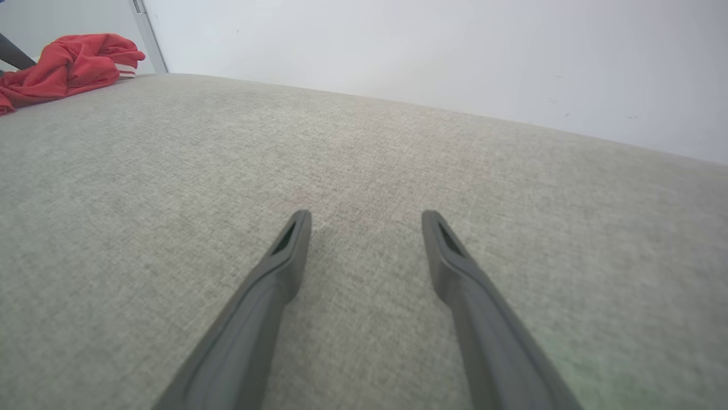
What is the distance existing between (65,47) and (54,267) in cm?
35.0

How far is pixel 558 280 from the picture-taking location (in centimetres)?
9.2

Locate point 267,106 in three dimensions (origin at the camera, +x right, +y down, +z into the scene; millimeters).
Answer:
(-81, -80, 233)

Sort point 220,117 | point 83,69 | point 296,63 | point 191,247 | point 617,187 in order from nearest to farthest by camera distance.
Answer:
point 191,247, point 617,187, point 220,117, point 83,69, point 296,63

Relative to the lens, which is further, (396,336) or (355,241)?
(355,241)

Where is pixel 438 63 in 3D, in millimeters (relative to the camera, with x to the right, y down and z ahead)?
(111, -201, 403)

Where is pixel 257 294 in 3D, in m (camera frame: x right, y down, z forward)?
(-0.028, 0.024, 0.073)

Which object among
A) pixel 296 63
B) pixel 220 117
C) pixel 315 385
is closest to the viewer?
pixel 315 385

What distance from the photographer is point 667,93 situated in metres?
0.296

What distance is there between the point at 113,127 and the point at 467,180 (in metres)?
0.250

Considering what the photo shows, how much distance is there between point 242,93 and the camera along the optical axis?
266 millimetres

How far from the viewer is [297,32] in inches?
19.39

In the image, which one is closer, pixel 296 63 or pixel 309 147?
pixel 309 147

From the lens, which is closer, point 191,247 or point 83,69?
point 191,247

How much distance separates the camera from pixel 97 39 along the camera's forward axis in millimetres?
321

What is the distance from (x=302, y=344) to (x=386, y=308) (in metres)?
0.026

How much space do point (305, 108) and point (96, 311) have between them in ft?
0.613

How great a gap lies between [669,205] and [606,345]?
0.102m

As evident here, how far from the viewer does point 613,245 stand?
105 millimetres

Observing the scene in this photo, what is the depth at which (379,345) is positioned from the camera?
0.076 m

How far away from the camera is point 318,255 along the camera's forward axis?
0.101 metres

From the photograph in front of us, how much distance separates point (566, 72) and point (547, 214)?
321mm

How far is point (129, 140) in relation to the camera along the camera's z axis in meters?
0.179
